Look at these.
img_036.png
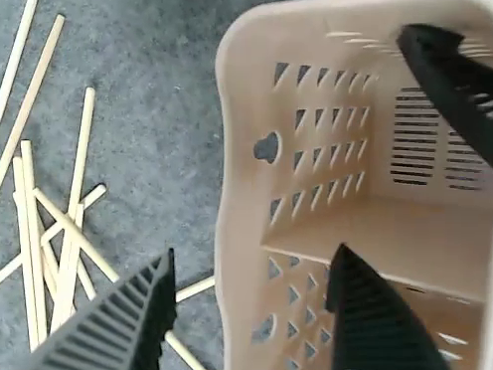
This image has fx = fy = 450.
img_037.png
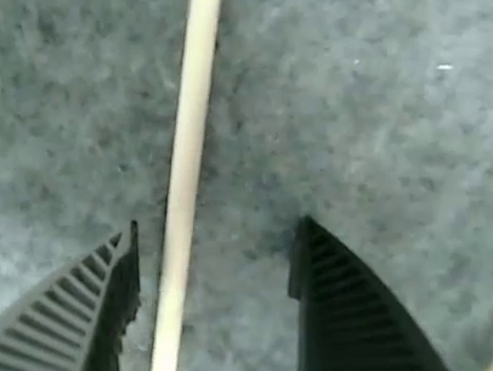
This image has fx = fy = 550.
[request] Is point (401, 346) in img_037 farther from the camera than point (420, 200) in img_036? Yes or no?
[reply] no
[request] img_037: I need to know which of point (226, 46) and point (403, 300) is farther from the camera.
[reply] point (403, 300)
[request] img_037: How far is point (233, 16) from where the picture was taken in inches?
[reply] 5.0
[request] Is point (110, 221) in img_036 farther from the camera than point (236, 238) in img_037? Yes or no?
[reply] yes
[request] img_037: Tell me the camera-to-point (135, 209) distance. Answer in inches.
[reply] 5.5
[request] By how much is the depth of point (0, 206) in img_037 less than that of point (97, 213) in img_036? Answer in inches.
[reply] 6.4
